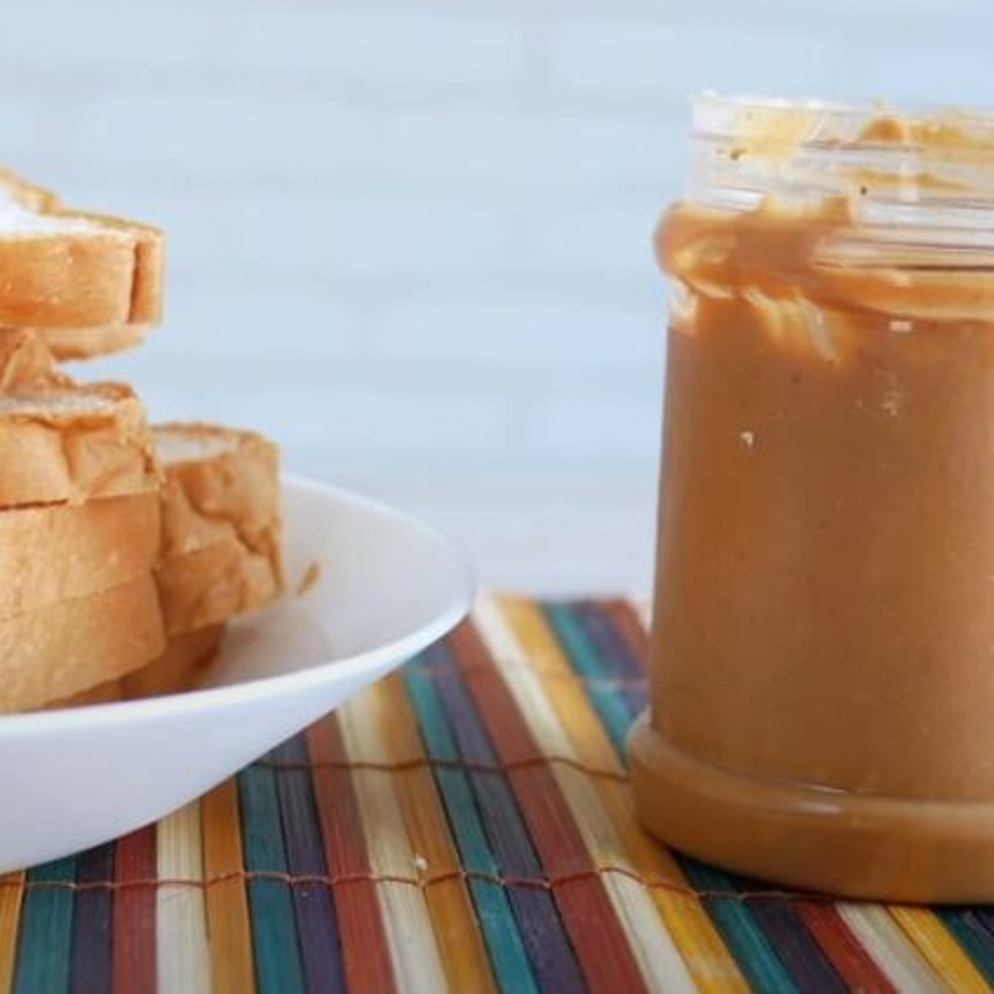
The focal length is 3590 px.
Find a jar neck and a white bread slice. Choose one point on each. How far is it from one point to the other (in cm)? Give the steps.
Jar neck: pixel (952, 172), depth ≈ 50.6 cm
White bread slice: pixel (217, 525), depth ≈ 58.2 cm
Gap across the image ≈ 12.6 cm
Depth gap = 58.2 − 50.6 = 7.6 cm
Distance = √(gap across the image² + depth gap²) = √(12.6² + 7.6²) = 14.7 cm
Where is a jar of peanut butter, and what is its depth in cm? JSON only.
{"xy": [927, 499], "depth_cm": 50.6}
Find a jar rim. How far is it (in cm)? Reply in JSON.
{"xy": [936, 130], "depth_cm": 50.6}
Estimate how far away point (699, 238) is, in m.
0.52
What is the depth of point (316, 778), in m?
0.55
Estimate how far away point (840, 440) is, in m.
0.51
